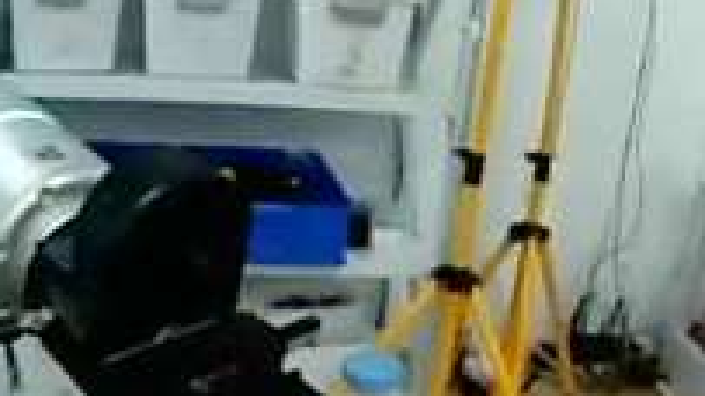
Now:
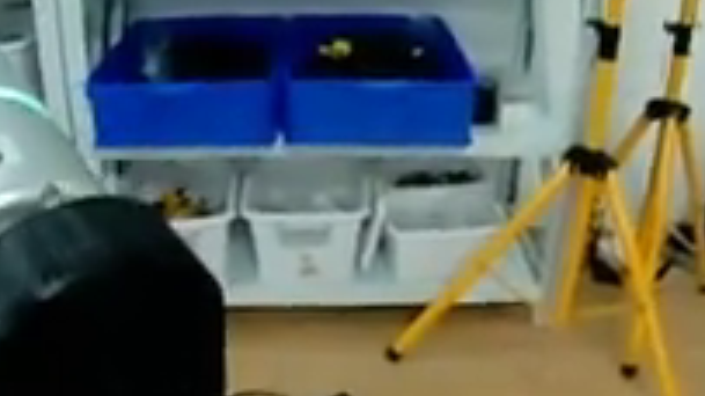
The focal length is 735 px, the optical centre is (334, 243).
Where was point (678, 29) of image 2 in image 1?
[539, 158]
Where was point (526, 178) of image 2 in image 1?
[394, 300]
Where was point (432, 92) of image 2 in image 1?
[310, 215]
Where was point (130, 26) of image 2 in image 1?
hidden
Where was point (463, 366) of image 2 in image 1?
out of view
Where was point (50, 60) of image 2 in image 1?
out of view
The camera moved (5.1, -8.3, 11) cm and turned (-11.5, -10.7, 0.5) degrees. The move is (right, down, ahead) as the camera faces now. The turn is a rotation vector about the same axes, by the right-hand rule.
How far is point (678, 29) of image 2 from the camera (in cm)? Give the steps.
Match in image 1: (539, 158)
Lens distortion: too large to triangulate
Estimated depth: about 156.0 cm
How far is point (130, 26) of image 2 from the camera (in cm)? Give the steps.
Match in image 1: hidden, so can't triangulate
Estimated depth: about 192.9 cm
